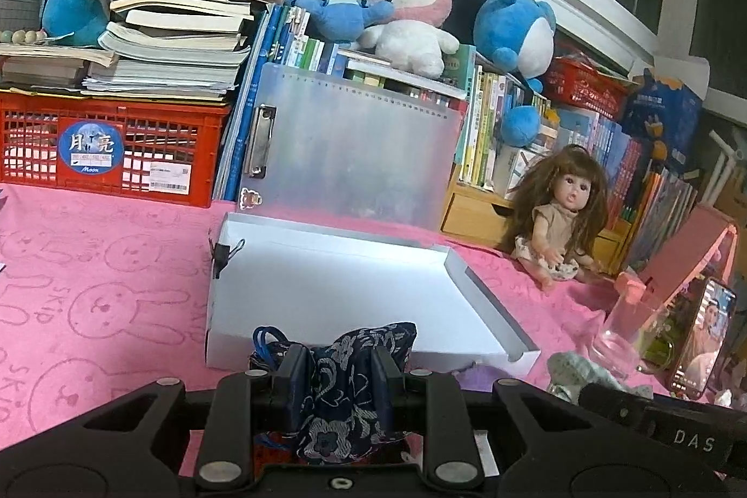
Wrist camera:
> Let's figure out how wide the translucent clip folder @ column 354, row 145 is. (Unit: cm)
20.4cm
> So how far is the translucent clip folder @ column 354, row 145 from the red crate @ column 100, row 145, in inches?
14.6in
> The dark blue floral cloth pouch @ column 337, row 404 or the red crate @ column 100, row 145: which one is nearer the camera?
the dark blue floral cloth pouch
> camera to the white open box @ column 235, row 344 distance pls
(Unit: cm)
27.3cm
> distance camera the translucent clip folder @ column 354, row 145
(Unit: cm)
57.6cm
